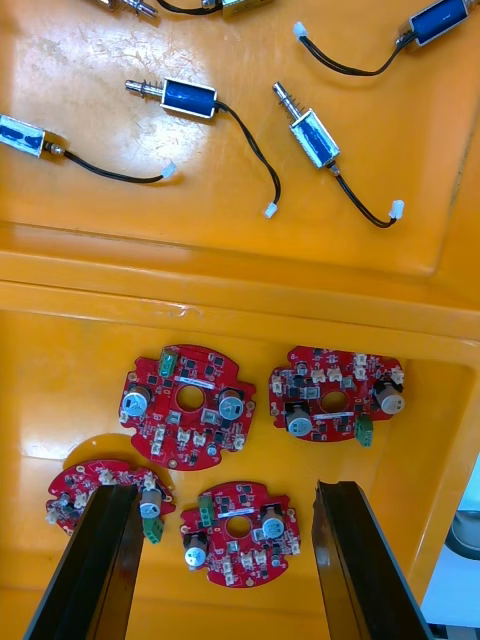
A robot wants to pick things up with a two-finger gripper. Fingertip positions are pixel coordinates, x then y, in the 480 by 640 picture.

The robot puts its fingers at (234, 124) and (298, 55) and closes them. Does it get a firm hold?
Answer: No

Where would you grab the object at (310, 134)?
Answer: [[275, 146], [326, 104]]

